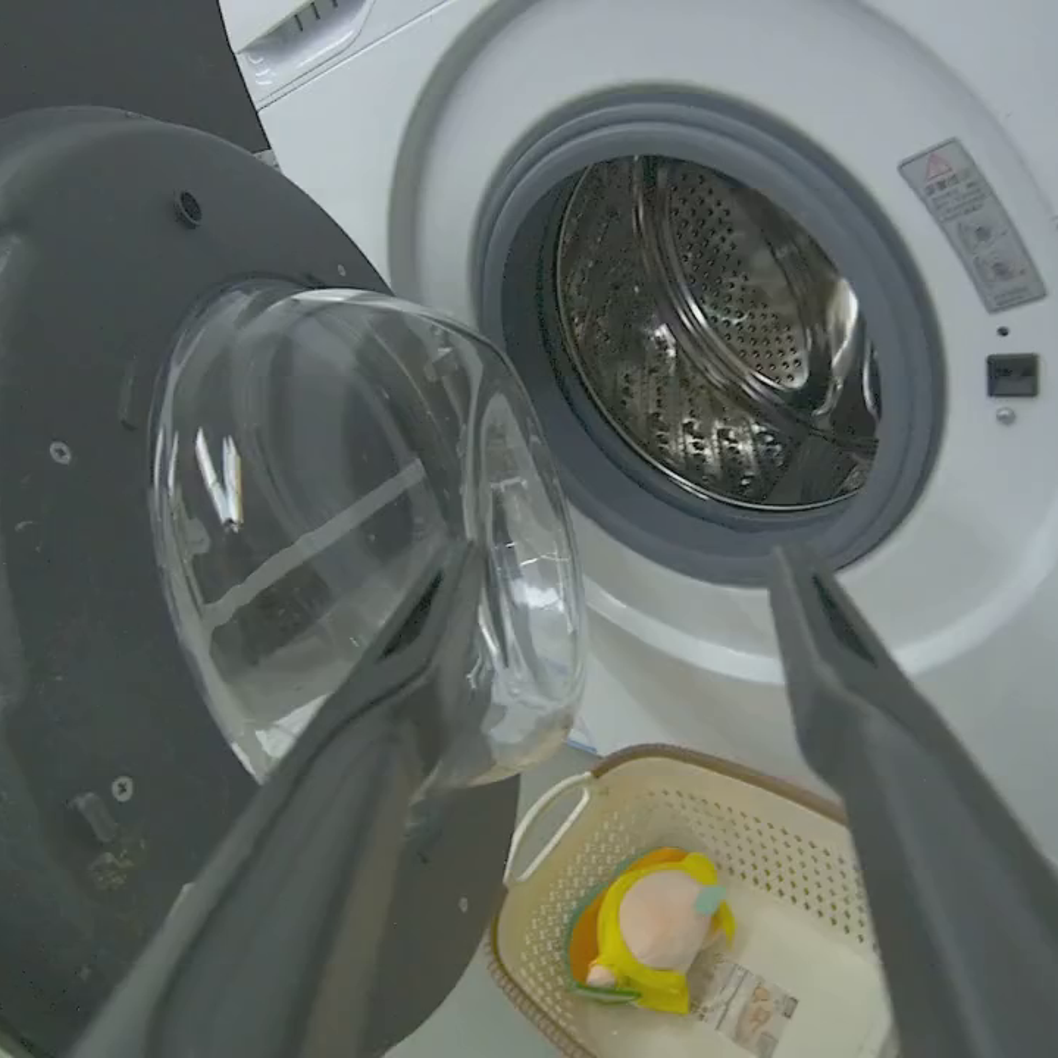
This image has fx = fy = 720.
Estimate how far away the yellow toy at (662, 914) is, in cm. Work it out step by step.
Actual span ≈ 12.7 cm
Edges: (609, 1001), (699, 855)
Apparent span = sqrt((699 - 609)^2 + (1001 - 855)^2) = 172 px
Depth = focal length * actual span / apparent span = 720 * 12.7 / 172 = 53.2 cm
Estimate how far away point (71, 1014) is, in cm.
19.5
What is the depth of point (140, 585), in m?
0.253
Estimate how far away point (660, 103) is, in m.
0.368
